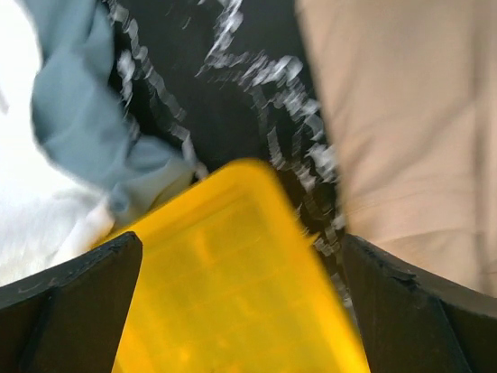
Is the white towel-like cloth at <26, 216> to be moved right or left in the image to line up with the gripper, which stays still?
Right
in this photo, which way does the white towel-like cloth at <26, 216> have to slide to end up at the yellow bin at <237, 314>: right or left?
Right
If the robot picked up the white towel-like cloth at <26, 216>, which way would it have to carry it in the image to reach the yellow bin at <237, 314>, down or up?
Down
